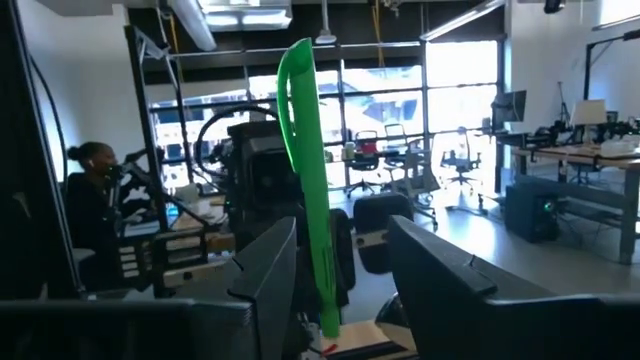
range to the green pen at (303, 154) from gripper tips:
4 centimetres
